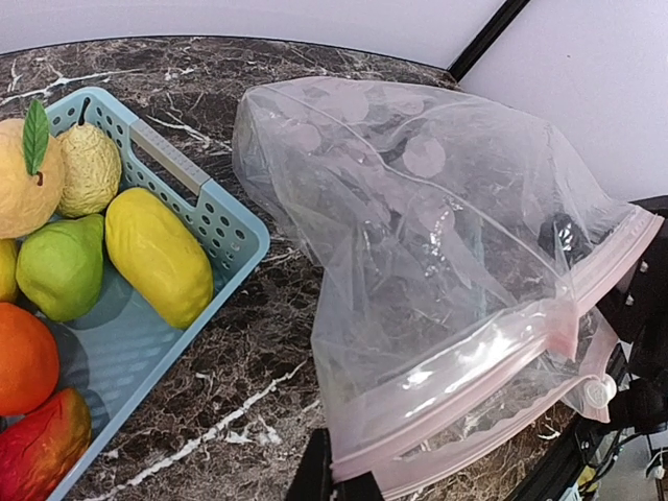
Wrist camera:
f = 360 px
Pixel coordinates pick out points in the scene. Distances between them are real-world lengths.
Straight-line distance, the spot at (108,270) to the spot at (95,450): 155 millimetres.
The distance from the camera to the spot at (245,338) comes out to 283 millimetres.
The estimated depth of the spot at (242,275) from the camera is 217 millimetres.
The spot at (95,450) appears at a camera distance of 137 millimetres.
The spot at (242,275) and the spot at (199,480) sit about 159 millimetres from each other.
